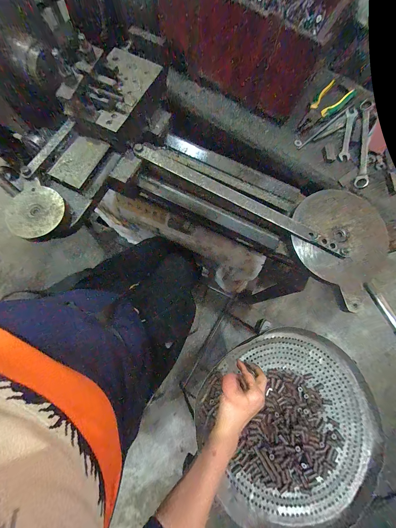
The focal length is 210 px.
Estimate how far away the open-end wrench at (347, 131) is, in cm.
52.1
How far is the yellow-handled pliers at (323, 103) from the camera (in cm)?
52.3
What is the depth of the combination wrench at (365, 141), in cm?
50.6
